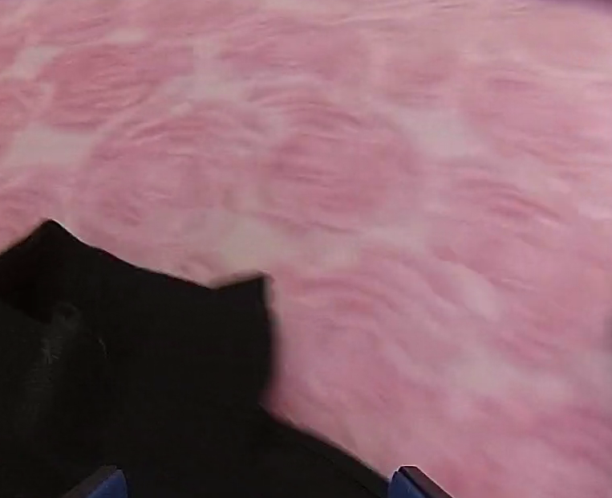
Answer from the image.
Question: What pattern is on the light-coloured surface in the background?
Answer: Large pink roses

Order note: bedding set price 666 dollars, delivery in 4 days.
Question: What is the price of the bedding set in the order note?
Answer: 666 dollars

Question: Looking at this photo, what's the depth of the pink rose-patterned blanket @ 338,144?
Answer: about 366 millimeters

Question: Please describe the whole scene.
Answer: A surface printed with large pink roses fills most of the view. A black item with an uneven, pointed outline lies across the lower left. Small blue-tipped parts, probably the gripper's, show at the bottom edge, and the picture is somewhat blurry.

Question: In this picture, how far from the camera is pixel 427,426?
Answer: about 244 millimeters

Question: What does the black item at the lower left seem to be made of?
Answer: Fabric, by the look of it

